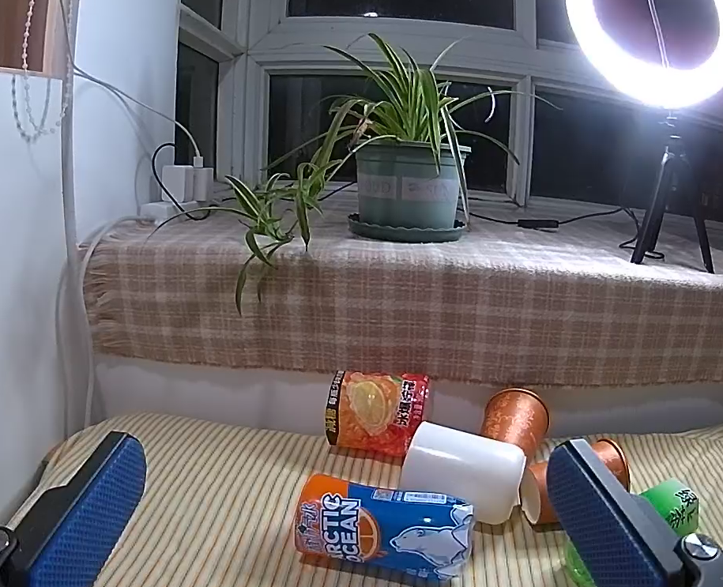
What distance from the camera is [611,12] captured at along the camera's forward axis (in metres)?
0.50

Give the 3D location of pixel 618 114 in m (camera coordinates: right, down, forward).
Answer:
(0.711, -0.493, 1.147)

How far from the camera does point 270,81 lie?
1170 mm

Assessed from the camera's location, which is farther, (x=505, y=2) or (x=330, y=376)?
(x=505, y=2)

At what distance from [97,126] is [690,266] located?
77.7 centimetres

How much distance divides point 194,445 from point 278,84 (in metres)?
1.00

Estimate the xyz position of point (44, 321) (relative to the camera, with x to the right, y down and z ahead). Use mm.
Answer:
(-346, 29, 453)

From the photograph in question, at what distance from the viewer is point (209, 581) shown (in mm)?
300

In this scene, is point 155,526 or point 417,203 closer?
point 155,526

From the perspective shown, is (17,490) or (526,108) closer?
(17,490)

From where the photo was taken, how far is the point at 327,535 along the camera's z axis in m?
0.31

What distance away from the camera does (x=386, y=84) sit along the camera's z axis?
565mm

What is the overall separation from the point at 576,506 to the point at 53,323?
21.55 inches

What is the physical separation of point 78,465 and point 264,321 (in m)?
0.25

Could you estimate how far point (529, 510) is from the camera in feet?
1.23

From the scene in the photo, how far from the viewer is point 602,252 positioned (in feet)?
1.91

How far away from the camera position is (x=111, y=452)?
90mm

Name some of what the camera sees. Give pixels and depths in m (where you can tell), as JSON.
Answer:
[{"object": "green tea cup", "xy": [668, 506]}, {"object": "blue-orange Arctic Ocean cup", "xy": [383, 526], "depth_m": 0.308}, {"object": "potted plant", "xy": [407, 182], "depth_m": 0.557}, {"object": "checked-cloth window ledge", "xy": [442, 301]}, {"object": "red-orange cup", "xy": [377, 412], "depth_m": 0.447}, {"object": "white cup", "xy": [462, 471], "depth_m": 0.365}]
